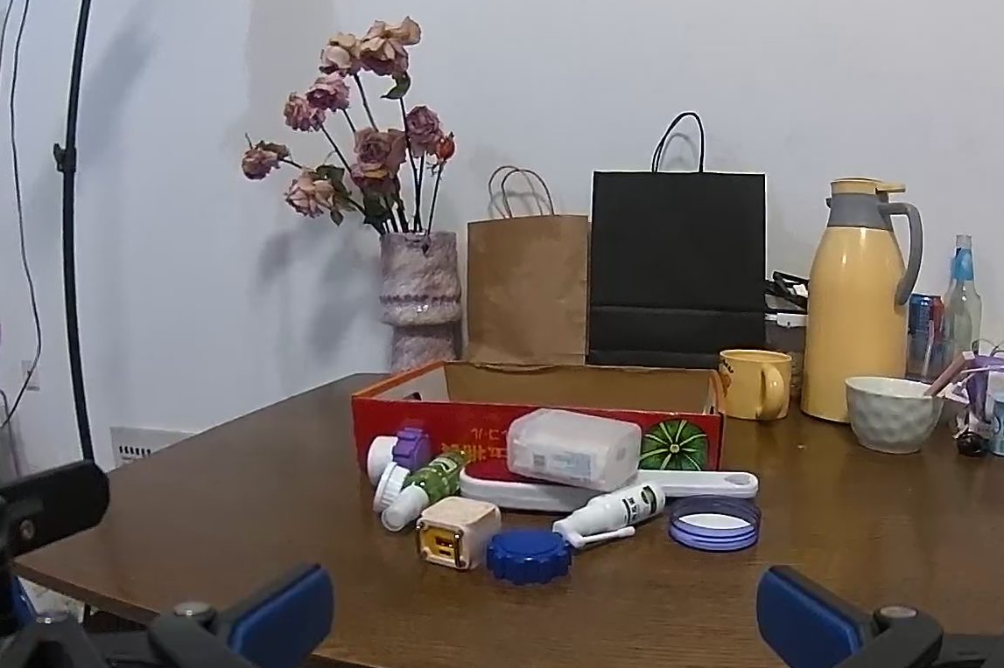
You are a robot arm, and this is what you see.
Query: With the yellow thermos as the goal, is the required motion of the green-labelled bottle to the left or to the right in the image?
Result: Right
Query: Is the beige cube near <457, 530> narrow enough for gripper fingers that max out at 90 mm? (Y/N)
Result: Y
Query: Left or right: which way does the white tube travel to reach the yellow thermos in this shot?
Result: Right
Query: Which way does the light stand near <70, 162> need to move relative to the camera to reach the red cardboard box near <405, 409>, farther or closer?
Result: Closer
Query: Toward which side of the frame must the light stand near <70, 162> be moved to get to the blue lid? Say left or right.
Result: Right
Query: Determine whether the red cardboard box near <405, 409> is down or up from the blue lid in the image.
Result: Up
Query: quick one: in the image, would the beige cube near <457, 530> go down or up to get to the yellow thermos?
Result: Up
